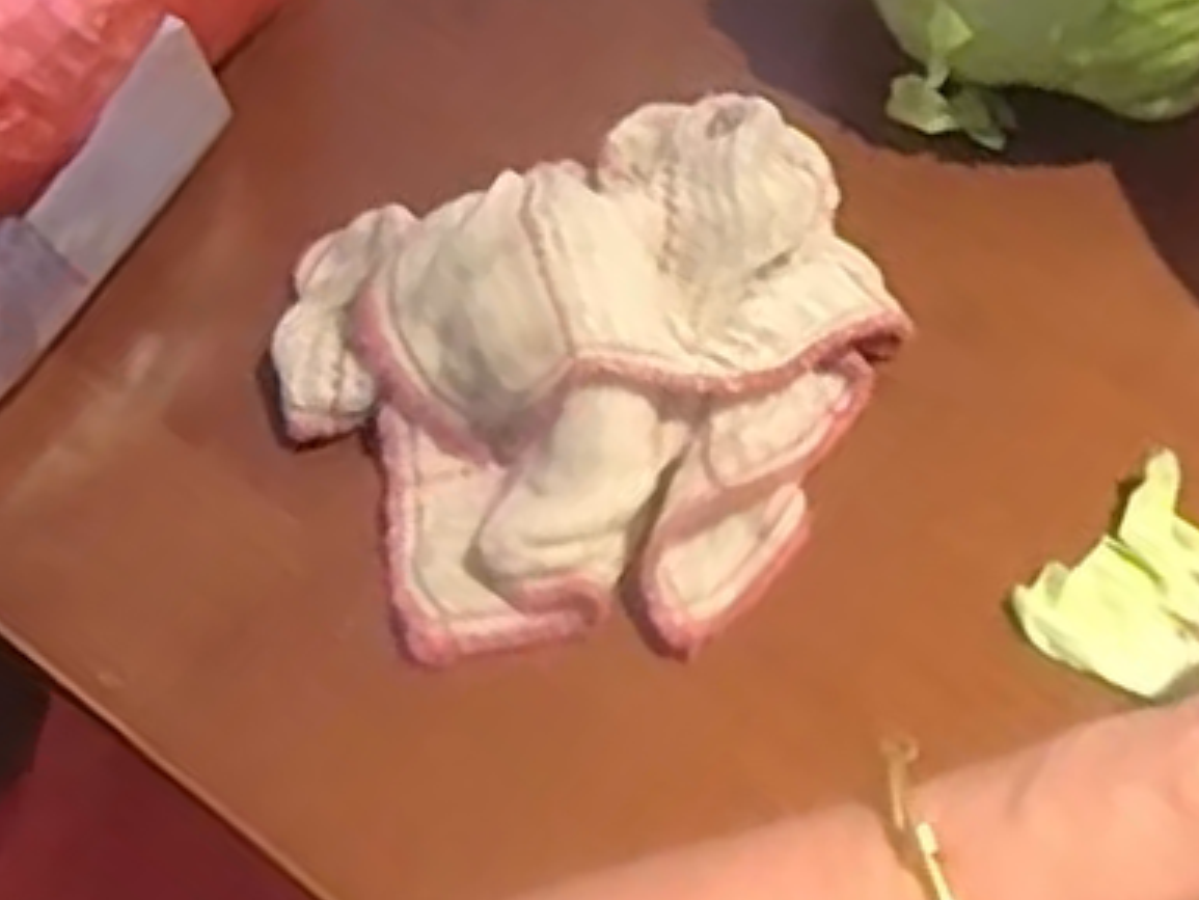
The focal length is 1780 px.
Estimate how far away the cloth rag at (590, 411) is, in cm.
43.3
